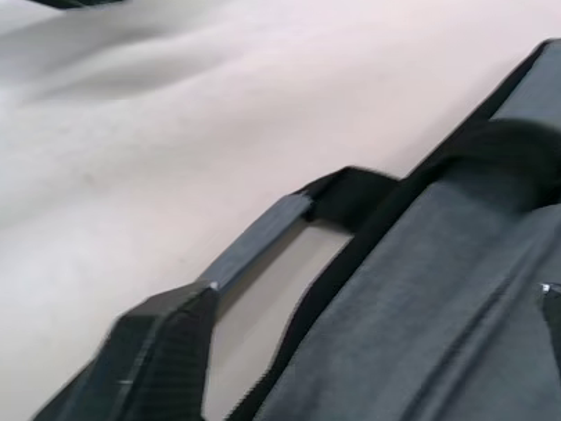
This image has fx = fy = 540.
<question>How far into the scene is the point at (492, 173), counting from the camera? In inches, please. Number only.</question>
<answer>7.3</answer>
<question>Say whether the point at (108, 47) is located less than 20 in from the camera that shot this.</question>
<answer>yes</answer>
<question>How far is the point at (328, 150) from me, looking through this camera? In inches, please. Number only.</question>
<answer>10.4</answer>
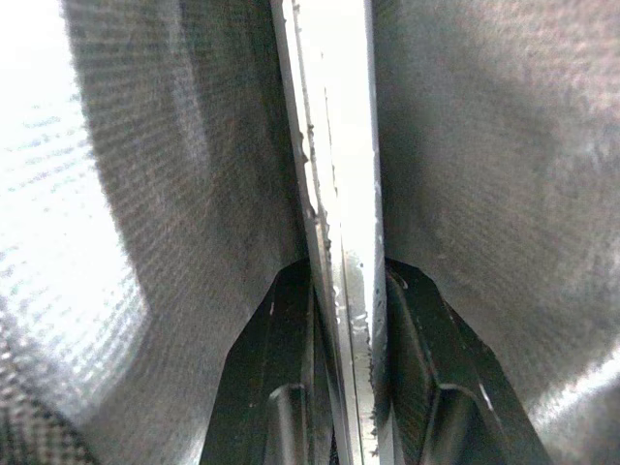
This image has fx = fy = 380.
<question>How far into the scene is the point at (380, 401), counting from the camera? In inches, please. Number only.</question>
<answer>3.0</answer>
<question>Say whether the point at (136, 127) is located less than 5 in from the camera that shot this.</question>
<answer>yes</answer>
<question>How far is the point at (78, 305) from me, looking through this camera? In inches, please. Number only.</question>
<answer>2.4</answer>
